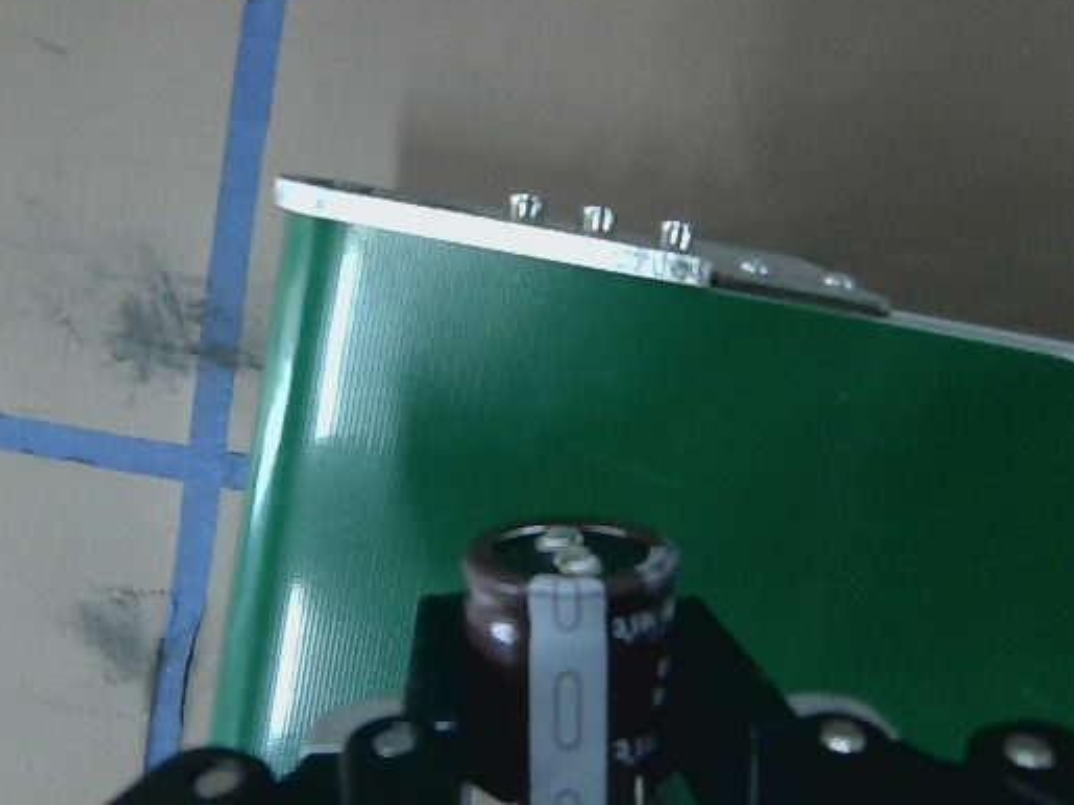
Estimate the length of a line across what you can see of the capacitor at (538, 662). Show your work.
Actual size ≈ 2.8 cm
Opposite edges: (468, 662), (668, 662)
Size in the image = 668 - 468 = 200 px
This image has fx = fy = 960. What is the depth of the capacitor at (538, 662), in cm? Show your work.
Depth = focal length · actual size / size in the image = 960 · 2.8 / 200 = 13.4 cm
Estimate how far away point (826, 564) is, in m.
0.185
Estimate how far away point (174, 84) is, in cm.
24.6
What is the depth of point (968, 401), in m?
0.178
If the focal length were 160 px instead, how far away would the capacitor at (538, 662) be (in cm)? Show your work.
Depth = focal length · actual size / size in the image = 160 · 2.8 / 200 = 2.2 cm
